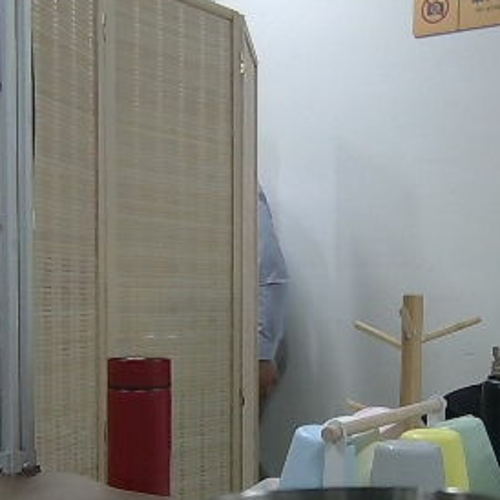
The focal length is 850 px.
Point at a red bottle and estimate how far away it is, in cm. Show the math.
Location: (135, 378)
Edge pixels: (108, 427), (170, 427)
Span in the image = 170 - 108 = 62 px
Real span ≈ 5.9 cm
Depth = focal length × real span / span in the image = 850 × 5.9 / 62 = 80.9 cm
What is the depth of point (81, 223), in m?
1.612
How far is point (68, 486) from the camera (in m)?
0.791
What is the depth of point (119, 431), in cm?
81.4
